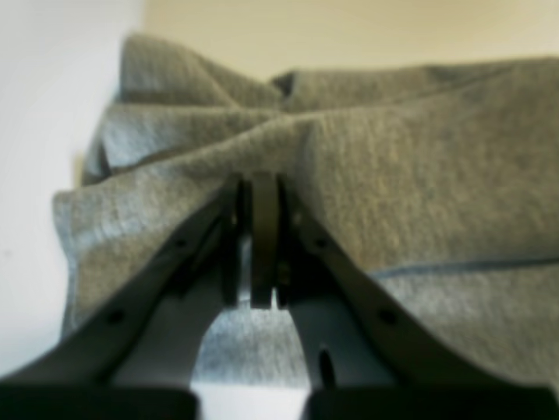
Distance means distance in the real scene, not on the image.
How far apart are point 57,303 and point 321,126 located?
0.15m

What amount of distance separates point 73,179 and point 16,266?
0.06 meters

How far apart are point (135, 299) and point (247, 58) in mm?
115

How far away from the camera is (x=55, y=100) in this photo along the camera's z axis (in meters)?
0.15

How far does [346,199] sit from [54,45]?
0.521ft

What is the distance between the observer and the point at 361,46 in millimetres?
136

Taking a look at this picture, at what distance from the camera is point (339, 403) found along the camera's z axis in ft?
0.14

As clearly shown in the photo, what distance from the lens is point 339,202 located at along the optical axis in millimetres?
118

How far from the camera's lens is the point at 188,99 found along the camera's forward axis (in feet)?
0.41

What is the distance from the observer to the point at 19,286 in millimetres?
155

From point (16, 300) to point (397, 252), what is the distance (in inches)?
7.39

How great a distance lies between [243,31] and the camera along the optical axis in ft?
0.46

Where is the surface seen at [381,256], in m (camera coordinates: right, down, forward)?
(0.037, 0.017, 0.118)

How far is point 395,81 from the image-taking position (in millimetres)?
129

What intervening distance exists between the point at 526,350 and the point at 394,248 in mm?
65

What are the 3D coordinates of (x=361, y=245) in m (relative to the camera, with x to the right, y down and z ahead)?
(0.030, 0.013, 0.118)

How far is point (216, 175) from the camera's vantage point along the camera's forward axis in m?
0.12

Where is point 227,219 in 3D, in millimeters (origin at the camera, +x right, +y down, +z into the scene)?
(-16, 3, 94)
